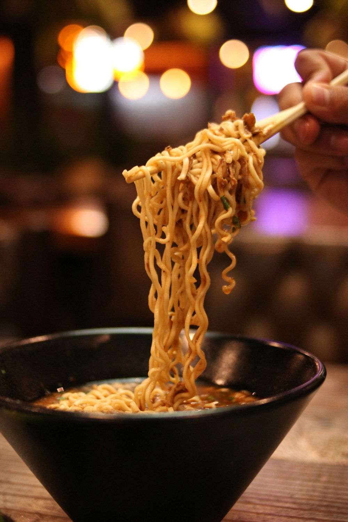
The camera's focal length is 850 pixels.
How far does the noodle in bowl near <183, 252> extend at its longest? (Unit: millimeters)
Roughly 190mm at its longest.
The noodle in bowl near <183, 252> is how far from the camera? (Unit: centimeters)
Roughly 52.0cm.
